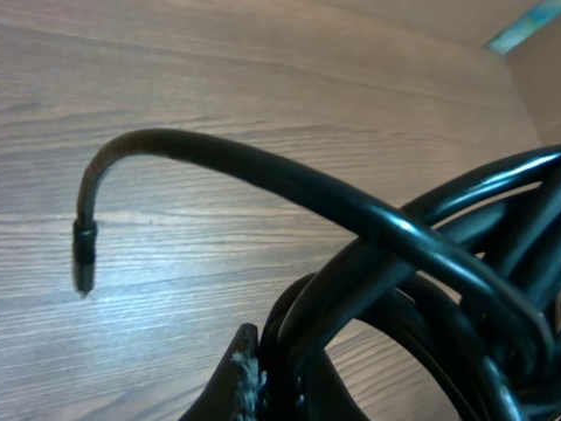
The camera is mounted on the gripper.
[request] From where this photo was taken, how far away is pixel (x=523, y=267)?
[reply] 7 centimeters
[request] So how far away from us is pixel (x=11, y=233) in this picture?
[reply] 33 centimeters
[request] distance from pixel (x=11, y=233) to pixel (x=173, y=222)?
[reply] 14 centimeters
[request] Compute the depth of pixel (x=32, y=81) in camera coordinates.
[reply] 38 centimeters
